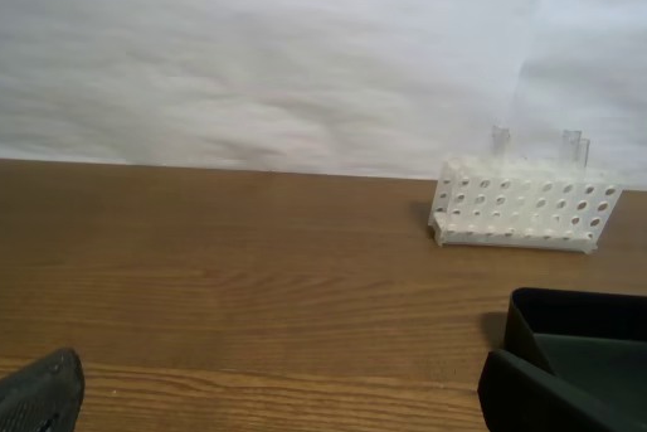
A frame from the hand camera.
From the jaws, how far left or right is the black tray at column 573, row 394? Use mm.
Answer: About 54 mm to the right, I think.
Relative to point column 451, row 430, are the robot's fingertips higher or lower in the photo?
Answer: In the photo, the robot's fingertips appear higher than point column 451, row 430.
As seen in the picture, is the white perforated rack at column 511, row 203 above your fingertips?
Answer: Yep.
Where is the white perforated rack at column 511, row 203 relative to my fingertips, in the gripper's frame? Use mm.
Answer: Go 232 mm to the right, 104 mm down and 351 mm forward.
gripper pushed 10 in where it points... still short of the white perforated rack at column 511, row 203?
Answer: Yep.
